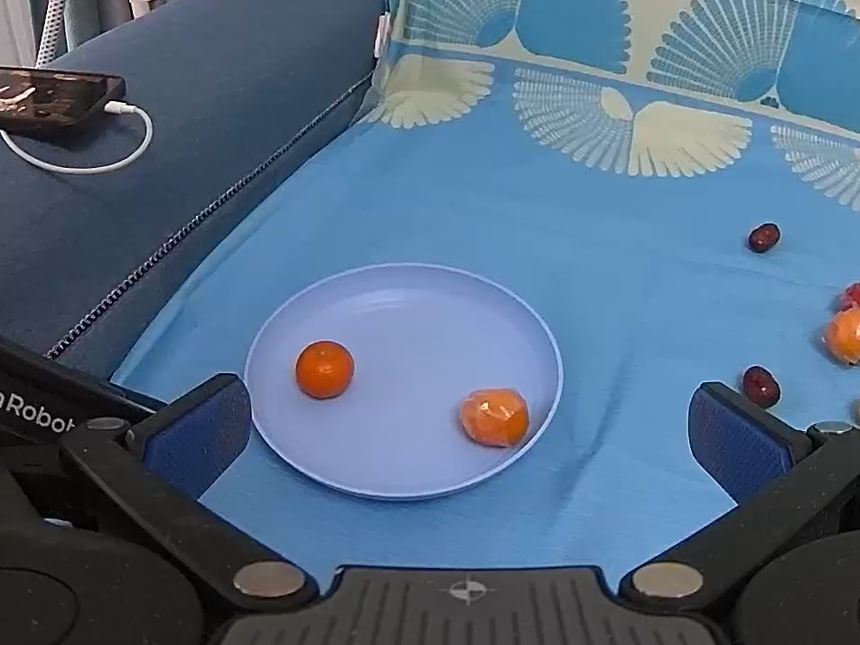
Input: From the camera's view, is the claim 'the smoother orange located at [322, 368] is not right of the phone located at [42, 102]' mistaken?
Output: Yes.
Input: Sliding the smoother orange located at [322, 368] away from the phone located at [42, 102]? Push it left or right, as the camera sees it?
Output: Right.
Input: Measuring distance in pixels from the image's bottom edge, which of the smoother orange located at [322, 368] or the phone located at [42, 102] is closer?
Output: The smoother orange.
